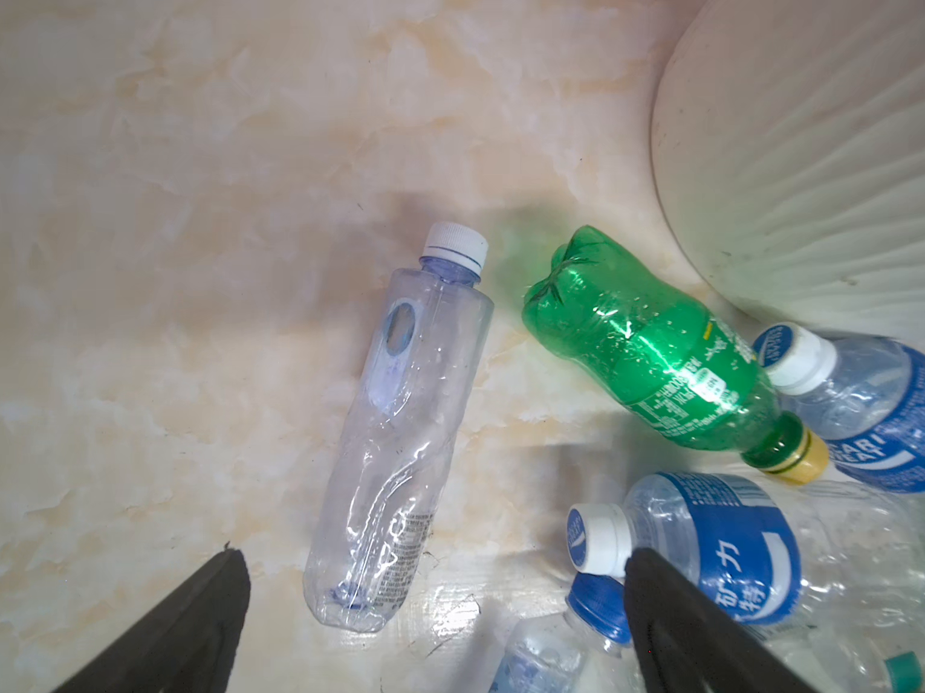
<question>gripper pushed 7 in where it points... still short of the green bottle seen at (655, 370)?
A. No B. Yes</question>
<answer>A. No</answer>
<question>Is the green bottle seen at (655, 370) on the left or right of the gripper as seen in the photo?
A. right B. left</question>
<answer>A. right</answer>
